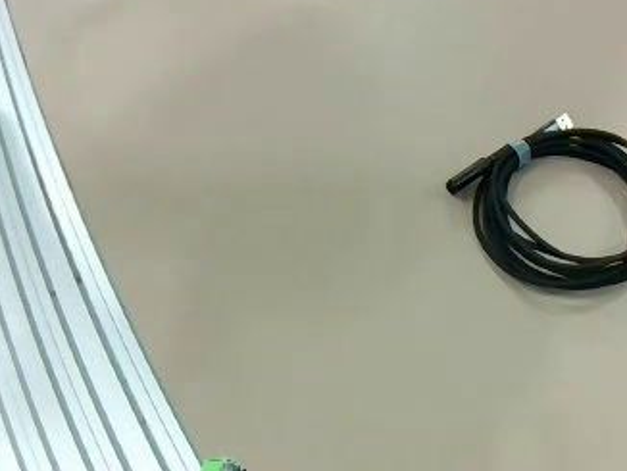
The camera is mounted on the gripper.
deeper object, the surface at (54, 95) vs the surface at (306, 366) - The surface at (54, 95).
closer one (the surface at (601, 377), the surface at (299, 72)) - The surface at (601, 377).
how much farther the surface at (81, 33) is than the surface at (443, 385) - 23cm.
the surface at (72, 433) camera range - 57cm.
